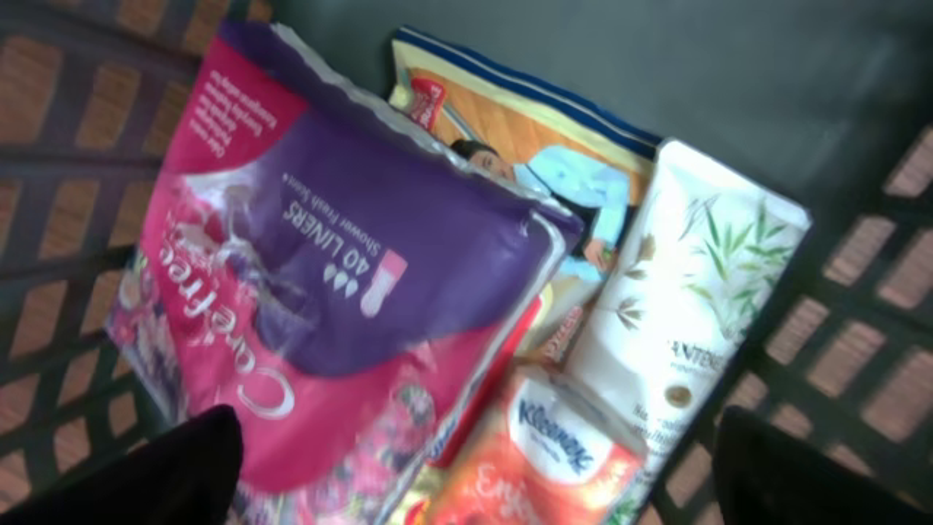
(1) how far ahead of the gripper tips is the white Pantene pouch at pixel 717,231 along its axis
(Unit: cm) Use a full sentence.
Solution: The approach depth from the fingertips to the white Pantene pouch at pixel 717,231 is about 9.9 cm.
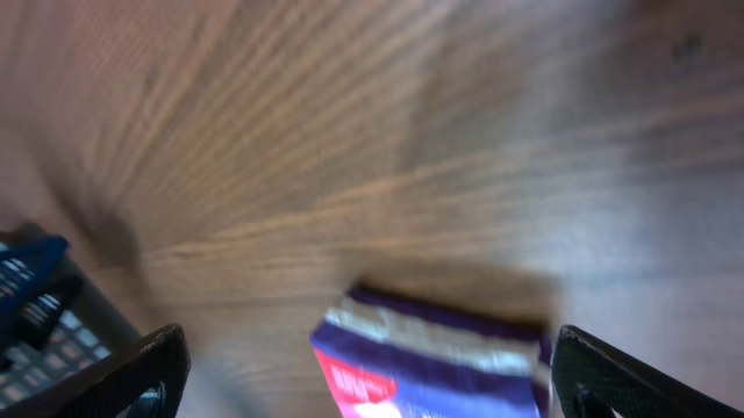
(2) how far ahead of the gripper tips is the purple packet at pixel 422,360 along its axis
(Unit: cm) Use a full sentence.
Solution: The approach depth from the fingertips to the purple packet at pixel 422,360 is about 7.7 cm.
